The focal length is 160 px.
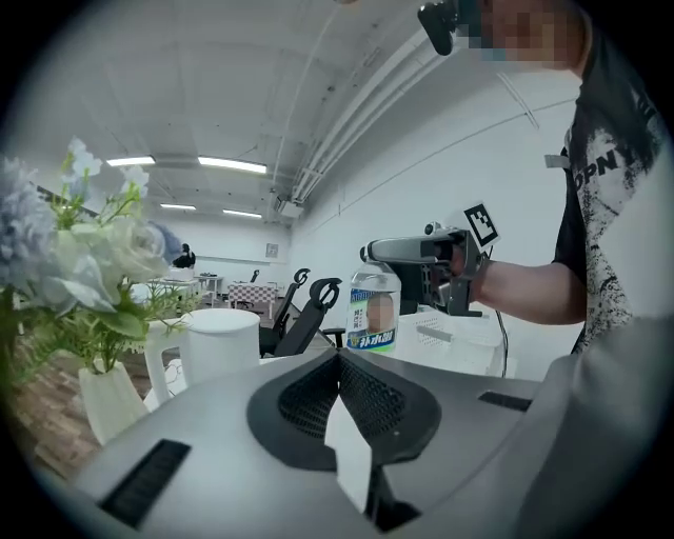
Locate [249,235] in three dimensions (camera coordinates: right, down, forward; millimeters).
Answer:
(-3191, -1321, 5359)

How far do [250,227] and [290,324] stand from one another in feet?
13.25

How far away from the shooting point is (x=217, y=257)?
4979 millimetres

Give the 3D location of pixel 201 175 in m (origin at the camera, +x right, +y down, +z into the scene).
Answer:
(-3.608, -2.584, 3.133)

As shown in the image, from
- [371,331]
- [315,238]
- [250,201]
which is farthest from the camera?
[250,201]

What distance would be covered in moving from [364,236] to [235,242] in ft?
17.08

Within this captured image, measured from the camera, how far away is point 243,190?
4.11 meters

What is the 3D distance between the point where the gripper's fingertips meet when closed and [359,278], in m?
0.10

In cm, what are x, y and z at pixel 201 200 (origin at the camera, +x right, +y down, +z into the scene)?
(-457.7, -241.4, 421.6)

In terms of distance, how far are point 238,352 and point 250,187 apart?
5.21m

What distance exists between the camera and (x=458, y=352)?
0.24 m

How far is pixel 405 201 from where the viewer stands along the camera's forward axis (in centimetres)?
136.1

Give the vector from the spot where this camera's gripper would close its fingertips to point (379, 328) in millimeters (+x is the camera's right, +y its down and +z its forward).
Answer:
(44, 15, 69)

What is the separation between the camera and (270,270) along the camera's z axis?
577.8 cm

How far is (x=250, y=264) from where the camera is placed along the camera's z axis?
547.8 centimetres

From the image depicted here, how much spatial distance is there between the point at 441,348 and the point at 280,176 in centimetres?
443.2

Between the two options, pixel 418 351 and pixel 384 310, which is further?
pixel 418 351

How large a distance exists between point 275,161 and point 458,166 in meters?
3.64

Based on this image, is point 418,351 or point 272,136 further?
point 272,136

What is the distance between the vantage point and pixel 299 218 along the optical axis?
17.220 ft

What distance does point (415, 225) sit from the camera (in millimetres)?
1264

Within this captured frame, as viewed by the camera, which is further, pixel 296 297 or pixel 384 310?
pixel 296 297

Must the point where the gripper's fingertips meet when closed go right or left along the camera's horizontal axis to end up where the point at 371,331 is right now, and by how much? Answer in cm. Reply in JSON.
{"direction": "right", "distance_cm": 3.4}

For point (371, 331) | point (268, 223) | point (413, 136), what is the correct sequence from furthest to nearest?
point (268, 223) > point (413, 136) > point (371, 331)

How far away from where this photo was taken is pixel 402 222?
4.573 ft

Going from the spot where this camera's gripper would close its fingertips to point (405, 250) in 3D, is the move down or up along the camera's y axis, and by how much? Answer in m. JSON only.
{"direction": "up", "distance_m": 0.079}

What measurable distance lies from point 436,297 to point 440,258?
0.195 feet
